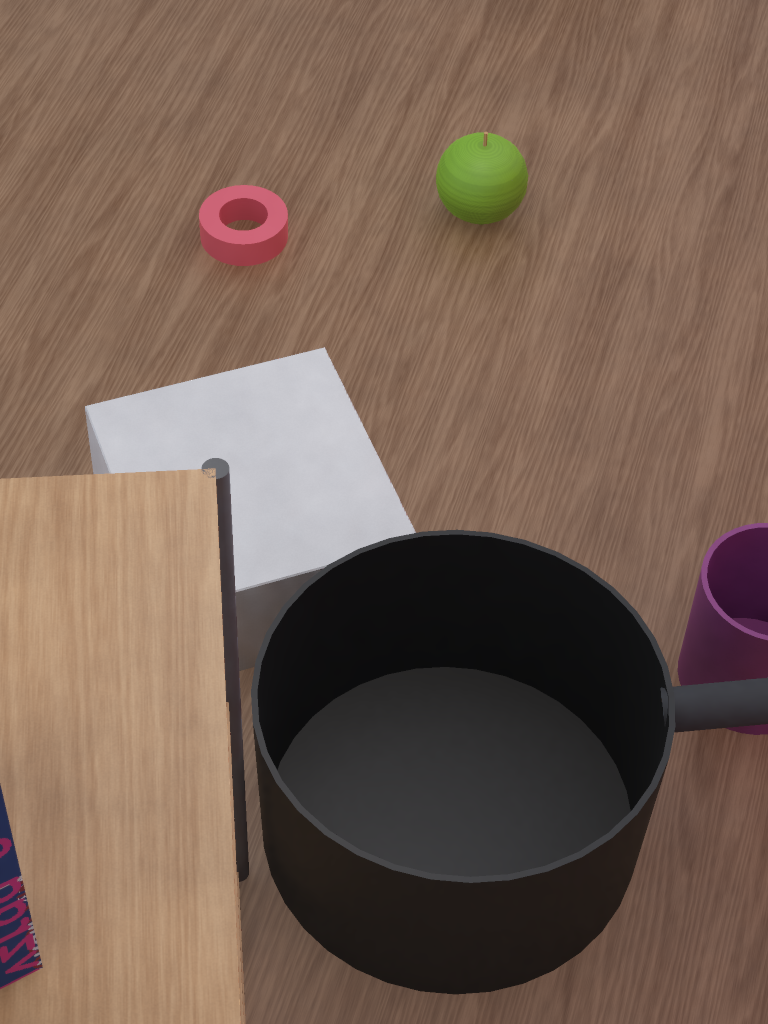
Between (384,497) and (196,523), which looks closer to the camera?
(196,523)

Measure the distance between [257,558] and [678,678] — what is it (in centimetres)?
24.2

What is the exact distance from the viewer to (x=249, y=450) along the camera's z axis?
1.062m

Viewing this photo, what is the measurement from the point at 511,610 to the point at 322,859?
193 millimetres

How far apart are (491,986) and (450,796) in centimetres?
10.9

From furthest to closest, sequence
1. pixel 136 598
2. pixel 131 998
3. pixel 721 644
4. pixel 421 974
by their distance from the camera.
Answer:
pixel 721 644, pixel 421 974, pixel 136 598, pixel 131 998

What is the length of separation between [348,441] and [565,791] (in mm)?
226

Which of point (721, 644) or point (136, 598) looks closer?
point (136, 598)

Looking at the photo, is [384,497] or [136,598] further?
[384,497]

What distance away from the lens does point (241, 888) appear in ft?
3.184

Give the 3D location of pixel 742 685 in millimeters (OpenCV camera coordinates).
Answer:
(169, 82, 912)

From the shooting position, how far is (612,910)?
95.5 centimetres

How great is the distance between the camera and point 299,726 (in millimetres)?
1023

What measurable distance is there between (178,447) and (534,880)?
338 millimetres

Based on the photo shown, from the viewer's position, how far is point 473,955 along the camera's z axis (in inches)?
35.61

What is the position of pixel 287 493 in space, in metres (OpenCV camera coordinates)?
(-0.052, -0.010, 1.043)

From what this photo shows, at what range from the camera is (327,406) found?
1085mm

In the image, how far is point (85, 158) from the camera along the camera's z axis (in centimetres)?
132.6

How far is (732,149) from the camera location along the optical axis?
1352 mm

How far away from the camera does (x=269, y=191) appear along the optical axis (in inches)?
50.41

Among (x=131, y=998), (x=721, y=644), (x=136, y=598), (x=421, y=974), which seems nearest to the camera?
(x=131, y=998)

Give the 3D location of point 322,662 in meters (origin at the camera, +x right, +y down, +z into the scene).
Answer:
(-0.032, 0.078, 1.006)

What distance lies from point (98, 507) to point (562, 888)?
295 millimetres
